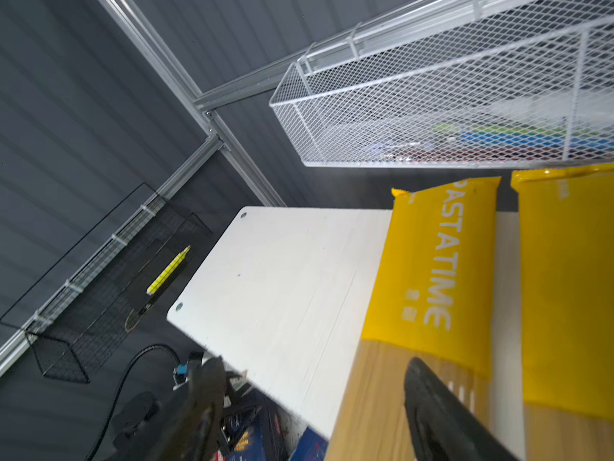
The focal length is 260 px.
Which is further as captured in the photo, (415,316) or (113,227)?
(113,227)

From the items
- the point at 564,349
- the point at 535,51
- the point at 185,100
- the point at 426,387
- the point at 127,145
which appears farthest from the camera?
the point at 185,100

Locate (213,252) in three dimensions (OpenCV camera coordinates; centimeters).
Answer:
(-14.7, 3.3, 41.2)

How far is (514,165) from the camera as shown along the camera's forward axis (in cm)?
22.4

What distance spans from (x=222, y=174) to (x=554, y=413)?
818 millimetres

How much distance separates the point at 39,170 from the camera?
0.537m

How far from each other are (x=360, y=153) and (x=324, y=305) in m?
0.197

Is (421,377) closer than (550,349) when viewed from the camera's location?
Yes

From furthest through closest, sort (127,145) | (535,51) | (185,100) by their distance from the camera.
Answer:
(185,100) → (127,145) → (535,51)

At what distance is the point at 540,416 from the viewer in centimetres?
12.1

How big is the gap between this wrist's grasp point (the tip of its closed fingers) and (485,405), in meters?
0.113

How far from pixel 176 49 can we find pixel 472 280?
0.748 m

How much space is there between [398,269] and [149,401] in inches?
18.80

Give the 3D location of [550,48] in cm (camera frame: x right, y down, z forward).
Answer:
(16.3, -11.4, 16.5)

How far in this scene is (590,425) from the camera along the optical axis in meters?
0.107

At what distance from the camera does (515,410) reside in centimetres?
14.1

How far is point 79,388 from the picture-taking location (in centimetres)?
64.9

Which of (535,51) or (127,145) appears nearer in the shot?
(535,51)

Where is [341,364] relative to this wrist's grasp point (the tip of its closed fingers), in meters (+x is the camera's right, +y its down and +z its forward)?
(0.026, 0.051, 0.111)

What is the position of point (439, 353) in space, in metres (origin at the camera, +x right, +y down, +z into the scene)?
(0.078, 0.067, 0.151)

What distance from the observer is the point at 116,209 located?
63.5cm

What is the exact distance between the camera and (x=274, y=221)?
378 mm

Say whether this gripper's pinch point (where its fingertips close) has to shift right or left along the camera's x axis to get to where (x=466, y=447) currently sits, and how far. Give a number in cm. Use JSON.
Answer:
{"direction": "right", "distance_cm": 3.4}

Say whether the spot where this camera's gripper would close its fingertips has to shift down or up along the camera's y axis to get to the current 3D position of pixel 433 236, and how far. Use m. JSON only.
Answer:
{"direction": "up", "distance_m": 0.044}

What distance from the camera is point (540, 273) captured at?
15.3 cm

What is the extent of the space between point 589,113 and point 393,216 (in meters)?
0.157

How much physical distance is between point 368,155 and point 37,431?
0.903 meters
